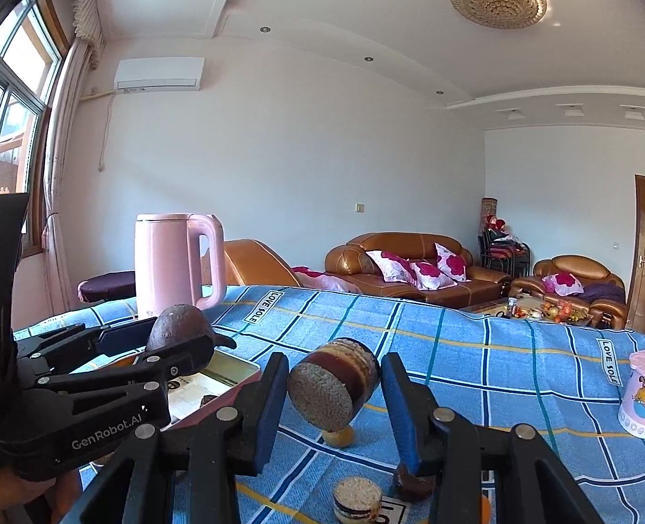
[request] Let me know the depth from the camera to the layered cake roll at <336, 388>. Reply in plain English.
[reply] The camera sees the layered cake roll at <336, 388> at a depth of 3.9 in.
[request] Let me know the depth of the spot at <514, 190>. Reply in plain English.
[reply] The camera sees the spot at <514, 190> at a depth of 139.0 in.
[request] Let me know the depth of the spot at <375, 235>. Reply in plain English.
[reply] The camera sees the spot at <375, 235> at a depth of 112.3 in.
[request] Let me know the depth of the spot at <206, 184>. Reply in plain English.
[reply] The camera sees the spot at <206, 184> at a depth of 86.0 in.
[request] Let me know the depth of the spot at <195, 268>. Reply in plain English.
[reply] The camera sees the spot at <195, 268> at a depth of 18.4 in.
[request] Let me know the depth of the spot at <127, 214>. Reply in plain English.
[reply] The camera sees the spot at <127, 214> at a depth of 74.3 in.
